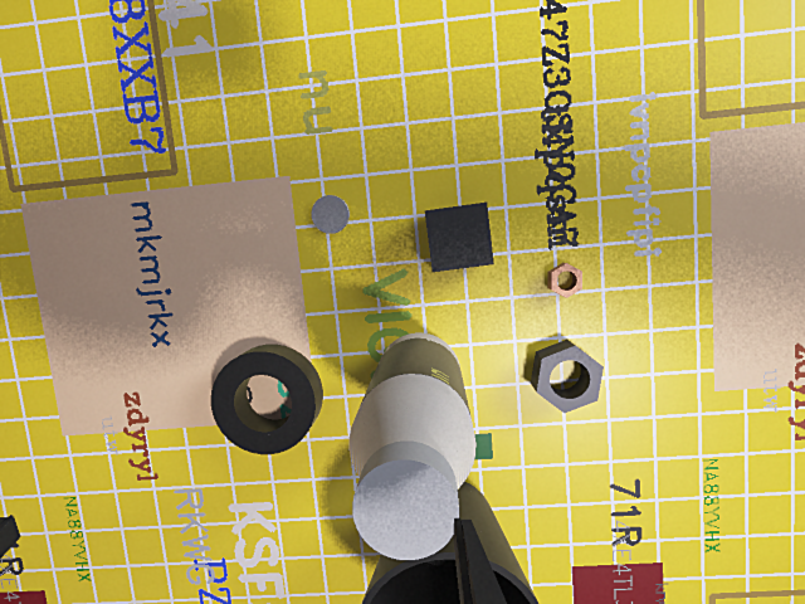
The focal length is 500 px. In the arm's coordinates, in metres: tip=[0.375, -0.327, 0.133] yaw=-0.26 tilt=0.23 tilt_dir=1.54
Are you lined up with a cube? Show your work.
Cube: pixel (459, 237)
Where the gripper would land: (353, 354)
Gap right in the image ≈ 0.058 m
Gap up in the image ≈ 0.066 m
Image right, in the arm's axes = (cos(yaw), sin(yaw)) = (cos(-0.26), sin(-0.26)) = (0.966, -0.257)
Image up, in the arm's axes = (-sin(yaw), cos(yaw)) = (0.257, 0.966)
Move = gap right × image right + gap up × image up = 0.058 × (0.966, -0.257) + 0.066 × (0.257, 0.966) = (0.073, 0.049) m
Target = tip + move = (0.375, -0.327) + (0.073, 0.049) = (0.448, -0.278) m
Length of the move = √(0.073² + 0.049²) = 0.088 m
Lined up (within 0.02 m)? 0.088 ≥ 0.02, so no
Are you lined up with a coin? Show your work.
Coin: pixel (330, 214)
Where the gripper would land: (353, 354)
Gap right in the image ≈ -0.012 m
Gap up in the image ≈ 0.079 m
Image right, in the arm's axes = (cos(yaw), sin(yaw)) = (cos(-0.26), sin(-0.26)) = (0.966, -0.257)
Image up, in the arm's axes = (-sin(yaw), cos(yaw)) = (0.257, 0.966)
Move = gap right × image right + gap up × image up = -0.012 × (0.966, -0.257) + 0.079 × (0.257, 0.966) = (0.009, 0.079) m
Target = tip + move = (0.375, -0.327) + (0.009, 0.079) = (0.384, -0.248) m
Length of the move = √(0.009² + 0.079²) = 0.080 m
Lined up (within 0.02 m)? 0.080 ≥ 0.02, so no
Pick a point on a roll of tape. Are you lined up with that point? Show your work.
Roll of tape: pixel (247, 418)
Where the gripper would land: (353, 354)
Gap right in the image ≈ -0.058 m
Gap up in the image ≈ -0.035 m
Image right, in the arm's axes = (cos(yaw), sin(yaw)) = (cos(-0.26), sin(-0.26)) = (0.966, -0.257)
Image up, in the arm's axes = (-sin(yaw), cos(yaw)) = (0.257, 0.966)
Move = gap right × image right + gap up × image up = -0.058 × (0.966, -0.257) + (-0.035) × (0.257, 0.966) = (-0.065, -0.019) m
Target = tip + move = (0.375, -0.327) + (-0.065, -0.019) = (0.310, -0.346) m
Length of the move = √((-0.065)² + (-0.019)²) = 0.068 m
Lined up (within 0.02 m)? 0.068 ≥ 0.02, so no
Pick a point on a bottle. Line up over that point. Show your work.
Bottle: pixel (411, 442)
Where the gripper would land: (353, 354)
Gap right in the image ≈ 0.039 m
Gap up in the image ≈ 0.004 m
Image right, in the arm's axes = (cos(yaw), sin(yaw)) = (cos(-0.26), sin(-0.26)) = (0.966, -0.257)
Image up, in the arm's axes = (-sin(yaw), cos(yaw)) = (0.257, 0.966)
Move = gap right × image right + gap up × image up = 0.039 × (0.966, -0.257) + 0.004 × (0.257, 0.966) = (0.039, -0.006) m
Target = tip + move = (0.375, -0.327) + (0.039, -0.006) = (0.414, -0.333) m
Length of the move = √(0.039² + (-0.006)²) = 0.039 m
Lined up before moving (within 0.02 m)? 0.039 ≥ 0.02, so no
